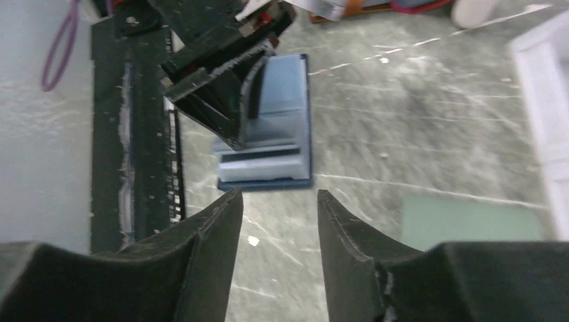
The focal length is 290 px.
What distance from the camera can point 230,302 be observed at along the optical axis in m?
0.290

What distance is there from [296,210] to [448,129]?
17.4cm

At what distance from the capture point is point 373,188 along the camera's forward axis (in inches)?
11.47

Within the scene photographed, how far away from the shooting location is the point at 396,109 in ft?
1.013

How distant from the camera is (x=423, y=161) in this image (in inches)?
11.36

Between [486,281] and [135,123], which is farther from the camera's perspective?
[135,123]

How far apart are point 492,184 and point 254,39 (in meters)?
0.249

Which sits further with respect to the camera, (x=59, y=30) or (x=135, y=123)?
(x=59, y=30)

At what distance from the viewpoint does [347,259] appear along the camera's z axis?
7.4 centimetres

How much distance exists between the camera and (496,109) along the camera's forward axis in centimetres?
28.8

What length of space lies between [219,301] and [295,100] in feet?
0.799

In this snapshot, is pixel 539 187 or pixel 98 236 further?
pixel 98 236

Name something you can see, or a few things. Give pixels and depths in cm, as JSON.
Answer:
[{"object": "grey-green wallet", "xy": [470, 218], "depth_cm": 24.5}]

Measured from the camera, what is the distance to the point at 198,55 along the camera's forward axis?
0.685ft

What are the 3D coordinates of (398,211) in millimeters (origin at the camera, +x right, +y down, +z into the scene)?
(105, 50, 281)

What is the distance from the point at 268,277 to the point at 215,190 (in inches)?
4.33

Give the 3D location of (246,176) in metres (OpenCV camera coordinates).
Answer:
(-0.045, 0.018, 0.301)

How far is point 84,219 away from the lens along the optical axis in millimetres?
347
